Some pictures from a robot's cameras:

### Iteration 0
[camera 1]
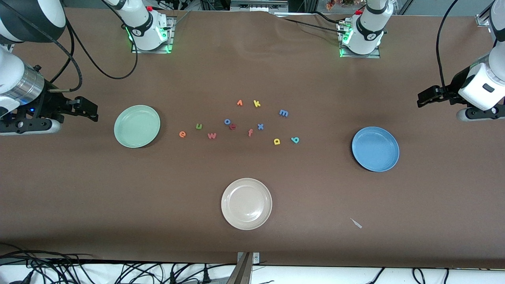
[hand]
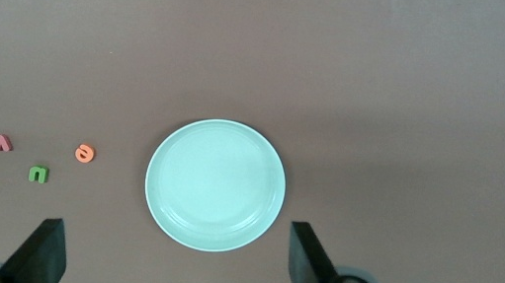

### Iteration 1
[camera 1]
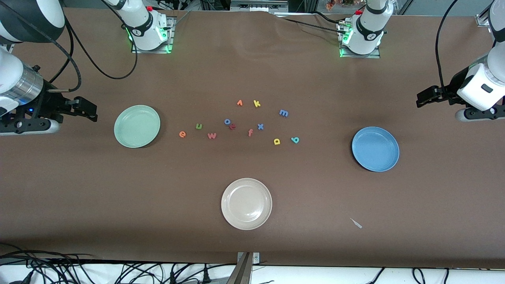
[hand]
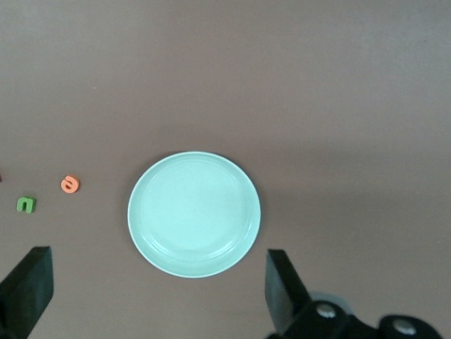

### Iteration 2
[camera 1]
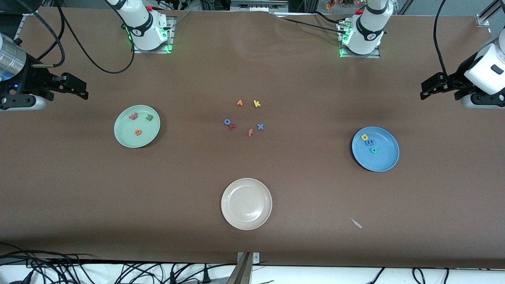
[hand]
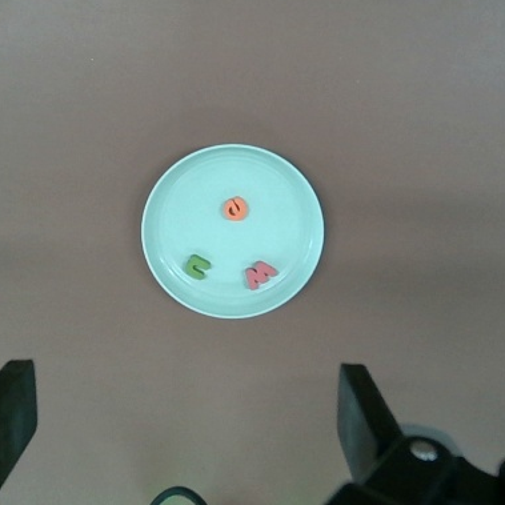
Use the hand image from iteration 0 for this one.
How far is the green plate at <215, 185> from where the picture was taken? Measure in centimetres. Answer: Estimated at 56 cm.
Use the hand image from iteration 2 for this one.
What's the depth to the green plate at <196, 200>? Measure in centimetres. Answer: Close to 57 cm.
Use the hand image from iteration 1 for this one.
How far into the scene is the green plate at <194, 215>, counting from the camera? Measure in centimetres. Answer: 56 cm.
